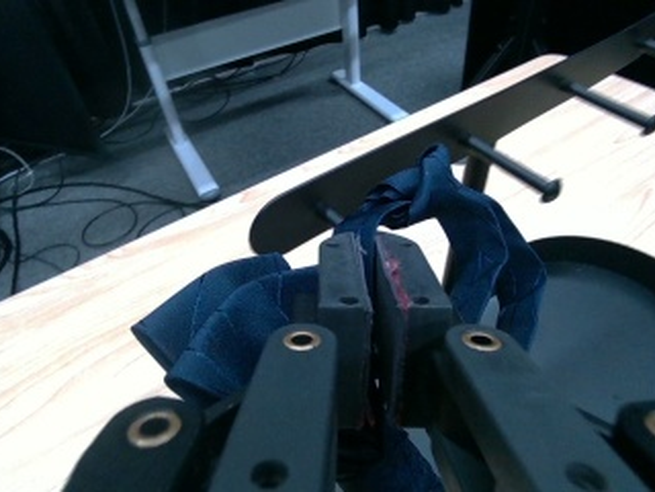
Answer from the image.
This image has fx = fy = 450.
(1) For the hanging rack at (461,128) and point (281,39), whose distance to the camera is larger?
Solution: point (281,39)
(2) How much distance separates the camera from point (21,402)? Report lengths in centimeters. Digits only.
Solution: 30.9
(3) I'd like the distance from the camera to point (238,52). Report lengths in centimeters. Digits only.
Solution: 153.4
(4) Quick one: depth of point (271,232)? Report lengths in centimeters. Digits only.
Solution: 13.3
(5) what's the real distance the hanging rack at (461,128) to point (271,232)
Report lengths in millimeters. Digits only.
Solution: 84
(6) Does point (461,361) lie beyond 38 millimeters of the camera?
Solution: Yes
